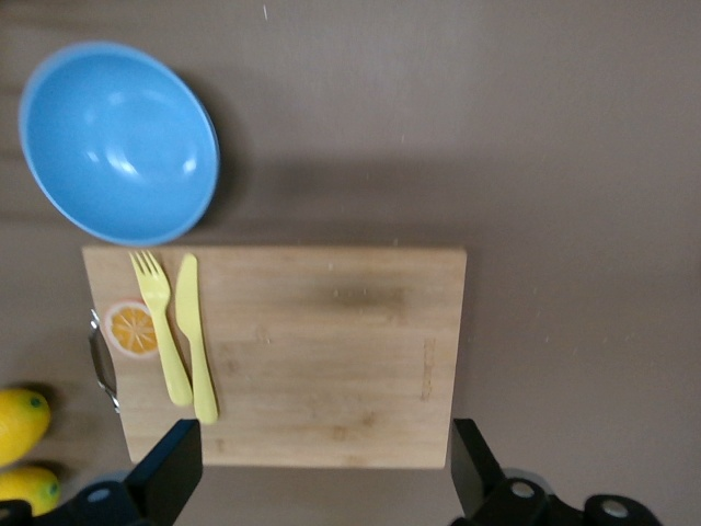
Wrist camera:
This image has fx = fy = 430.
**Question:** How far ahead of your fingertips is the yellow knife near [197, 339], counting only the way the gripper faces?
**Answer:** 223 mm

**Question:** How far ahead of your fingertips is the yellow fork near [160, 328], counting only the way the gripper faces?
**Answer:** 215 mm

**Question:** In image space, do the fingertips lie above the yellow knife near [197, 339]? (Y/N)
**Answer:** N

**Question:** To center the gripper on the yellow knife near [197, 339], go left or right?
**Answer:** left

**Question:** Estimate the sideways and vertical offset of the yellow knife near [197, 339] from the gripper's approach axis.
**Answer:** left by 134 mm, down by 23 mm

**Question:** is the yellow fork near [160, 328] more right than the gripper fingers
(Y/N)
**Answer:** N

